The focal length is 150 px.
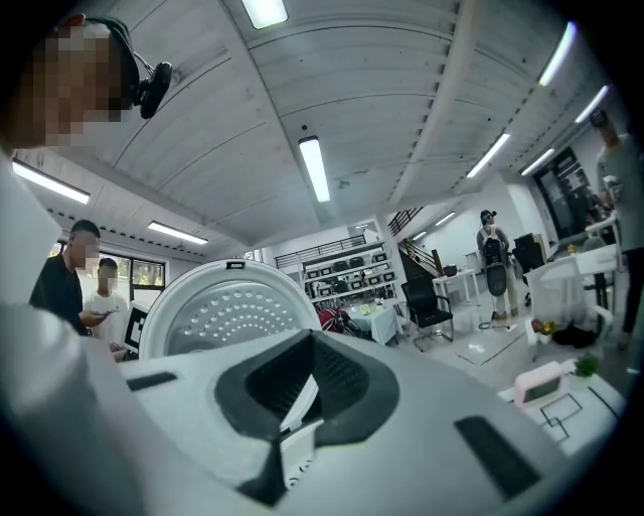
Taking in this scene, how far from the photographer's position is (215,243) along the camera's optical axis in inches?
140.14

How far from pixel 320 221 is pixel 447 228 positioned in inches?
162.87

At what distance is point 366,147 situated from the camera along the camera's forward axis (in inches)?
70.16

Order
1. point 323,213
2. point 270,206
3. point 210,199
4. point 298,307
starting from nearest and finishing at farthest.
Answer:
1. point 298,307
2. point 210,199
3. point 270,206
4. point 323,213

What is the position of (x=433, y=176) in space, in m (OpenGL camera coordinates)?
(2.573, 1.726, -2.548)

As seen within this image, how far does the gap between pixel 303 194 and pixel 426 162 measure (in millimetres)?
2326

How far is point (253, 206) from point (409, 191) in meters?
3.41

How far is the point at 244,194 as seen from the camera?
2190 millimetres

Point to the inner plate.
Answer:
(226, 313)

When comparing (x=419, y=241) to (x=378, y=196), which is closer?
(x=378, y=196)

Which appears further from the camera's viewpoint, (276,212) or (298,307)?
(276,212)

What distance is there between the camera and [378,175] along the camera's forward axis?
2.44m

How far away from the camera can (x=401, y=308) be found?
3.00 m

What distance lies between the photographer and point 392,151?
6.193ft

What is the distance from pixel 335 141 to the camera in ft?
5.36

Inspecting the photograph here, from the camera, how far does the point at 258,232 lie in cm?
361.2

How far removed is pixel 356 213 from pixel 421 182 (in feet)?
5.41

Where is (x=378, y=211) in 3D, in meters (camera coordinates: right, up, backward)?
(1.589, 1.120, -3.448)
